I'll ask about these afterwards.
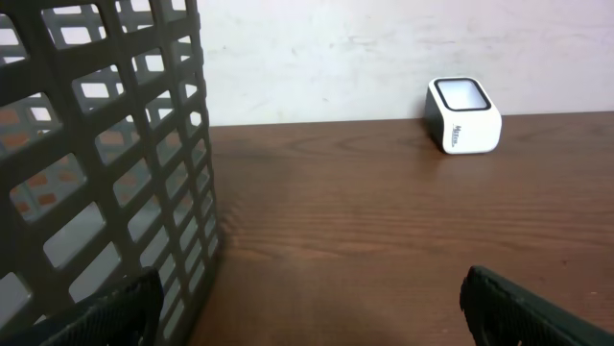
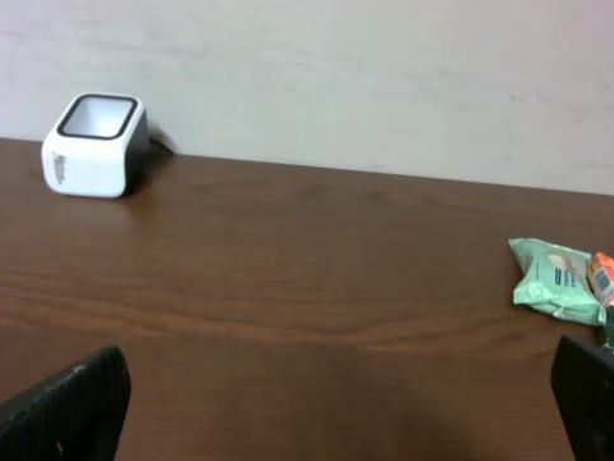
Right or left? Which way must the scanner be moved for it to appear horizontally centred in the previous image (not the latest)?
left

